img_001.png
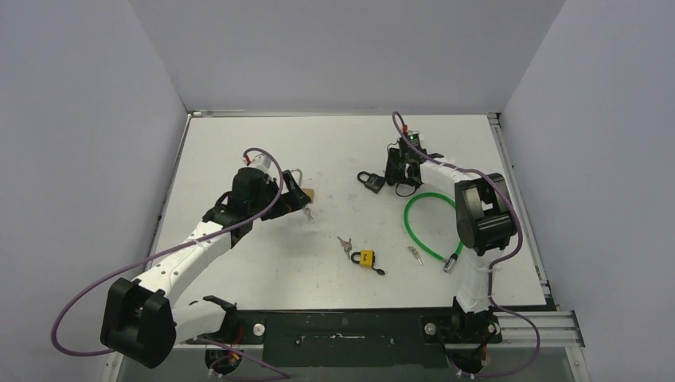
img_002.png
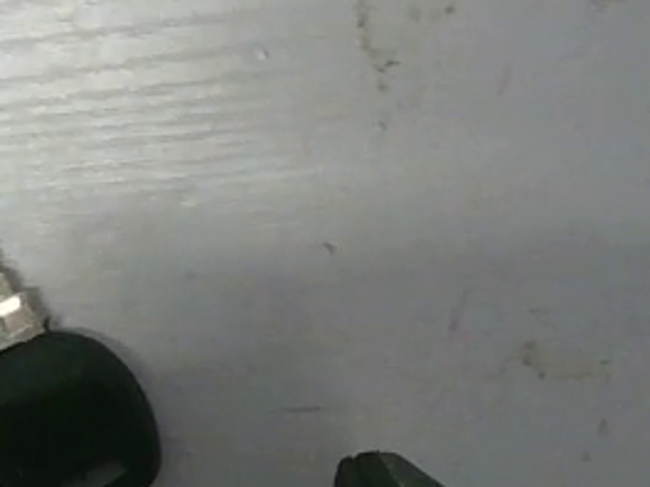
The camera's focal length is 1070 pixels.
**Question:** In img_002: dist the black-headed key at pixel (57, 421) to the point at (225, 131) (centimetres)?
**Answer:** About 4.8 centimetres

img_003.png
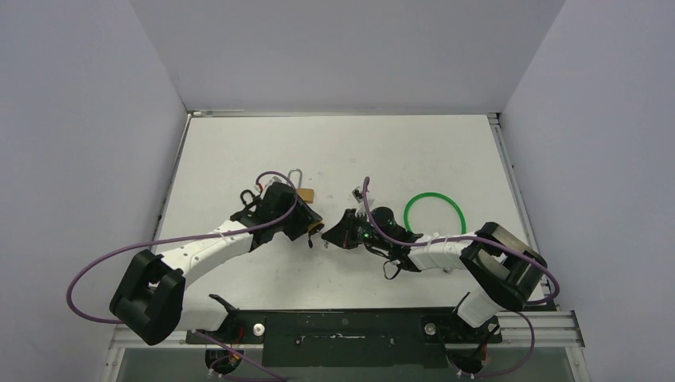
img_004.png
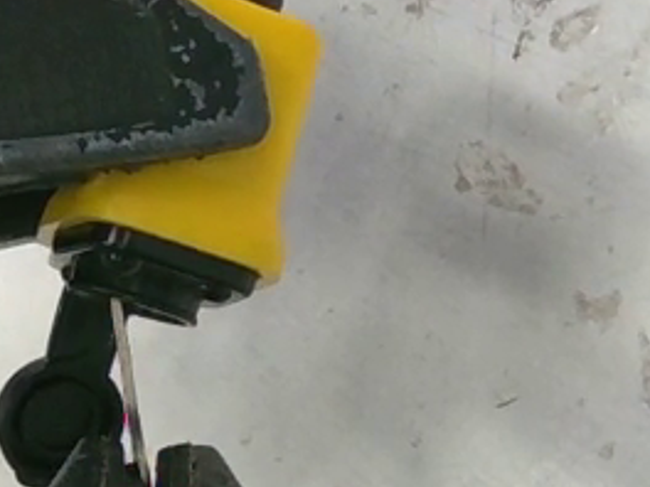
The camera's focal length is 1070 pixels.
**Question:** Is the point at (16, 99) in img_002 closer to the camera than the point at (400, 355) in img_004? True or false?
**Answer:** True

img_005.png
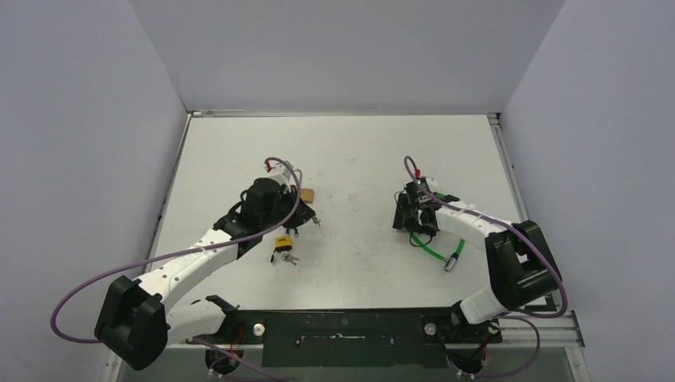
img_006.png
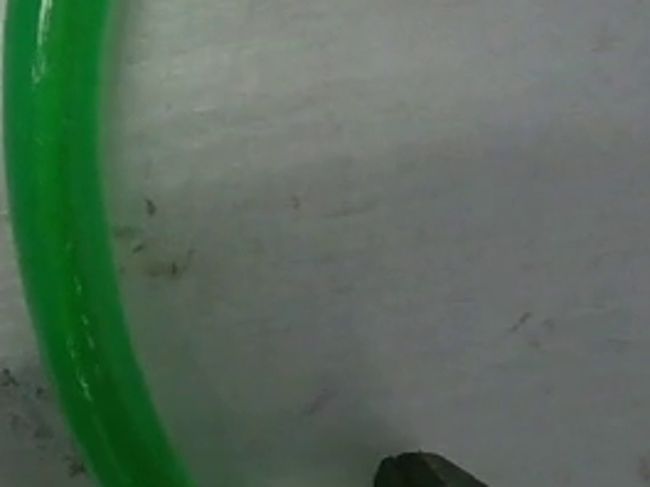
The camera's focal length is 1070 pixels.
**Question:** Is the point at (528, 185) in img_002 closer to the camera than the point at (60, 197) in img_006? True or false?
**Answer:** False

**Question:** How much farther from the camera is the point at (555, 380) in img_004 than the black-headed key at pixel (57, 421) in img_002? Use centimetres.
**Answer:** 5.6 centimetres

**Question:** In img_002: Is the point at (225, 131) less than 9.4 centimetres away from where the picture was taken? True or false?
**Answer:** False

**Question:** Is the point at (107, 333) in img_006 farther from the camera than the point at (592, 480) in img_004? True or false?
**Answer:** False

